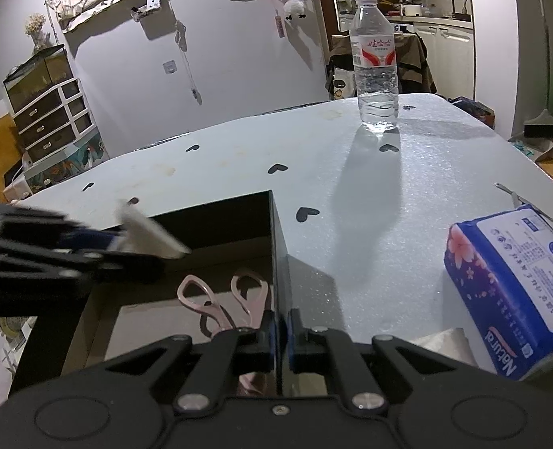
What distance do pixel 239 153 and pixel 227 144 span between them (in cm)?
5.7

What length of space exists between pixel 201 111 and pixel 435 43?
5.902 feet

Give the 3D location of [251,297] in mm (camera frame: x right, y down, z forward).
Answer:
(-20, 57, 230)

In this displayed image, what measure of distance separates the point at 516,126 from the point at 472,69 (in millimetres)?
492

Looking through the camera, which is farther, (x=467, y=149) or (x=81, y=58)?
(x=81, y=58)

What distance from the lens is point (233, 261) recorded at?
261mm

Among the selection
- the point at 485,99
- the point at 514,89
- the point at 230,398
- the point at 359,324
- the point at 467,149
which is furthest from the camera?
the point at 485,99

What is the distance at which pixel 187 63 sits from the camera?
1.10 m

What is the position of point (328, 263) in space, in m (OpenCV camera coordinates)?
(0.043, 0.032, 0.244)

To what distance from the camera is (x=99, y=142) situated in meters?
1.23

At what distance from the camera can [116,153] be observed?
4.304ft

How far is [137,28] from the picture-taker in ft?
3.16

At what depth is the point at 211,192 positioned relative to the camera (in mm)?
380

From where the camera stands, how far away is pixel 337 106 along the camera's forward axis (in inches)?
21.50

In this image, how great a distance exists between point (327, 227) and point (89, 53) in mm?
1396

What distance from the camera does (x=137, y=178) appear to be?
48.8 centimetres

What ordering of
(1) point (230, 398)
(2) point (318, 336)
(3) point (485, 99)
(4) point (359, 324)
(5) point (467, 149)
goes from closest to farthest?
(1) point (230, 398), (2) point (318, 336), (4) point (359, 324), (5) point (467, 149), (3) point (485, 99)

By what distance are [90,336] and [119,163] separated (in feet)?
1.55

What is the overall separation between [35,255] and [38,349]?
113 millimetres

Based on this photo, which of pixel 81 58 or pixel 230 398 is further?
pixel 81 58

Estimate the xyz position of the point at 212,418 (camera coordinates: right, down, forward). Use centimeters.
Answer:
(-1.3, 3.8, 4.8)

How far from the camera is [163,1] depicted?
2.982 feet
